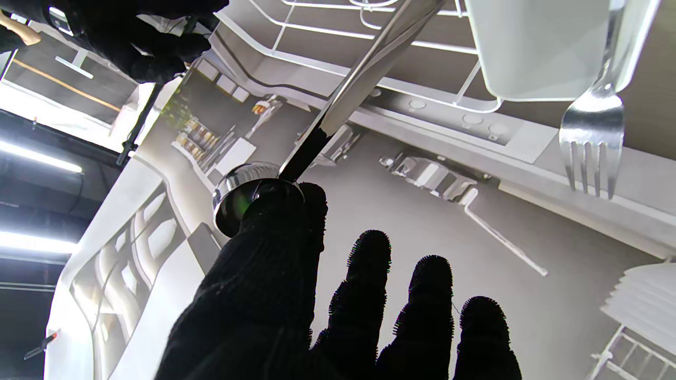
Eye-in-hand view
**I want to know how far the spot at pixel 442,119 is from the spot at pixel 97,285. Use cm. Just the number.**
93.8

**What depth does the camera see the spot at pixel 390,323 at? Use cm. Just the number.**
34.4

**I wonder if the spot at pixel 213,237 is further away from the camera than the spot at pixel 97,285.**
No

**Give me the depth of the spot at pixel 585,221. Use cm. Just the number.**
29.5

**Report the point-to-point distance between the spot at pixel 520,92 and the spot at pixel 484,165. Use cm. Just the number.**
25.0

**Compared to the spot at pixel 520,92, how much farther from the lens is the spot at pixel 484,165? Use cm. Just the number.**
22.8

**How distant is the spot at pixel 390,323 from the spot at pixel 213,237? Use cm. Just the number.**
38.3

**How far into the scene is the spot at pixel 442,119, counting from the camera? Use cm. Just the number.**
44.6

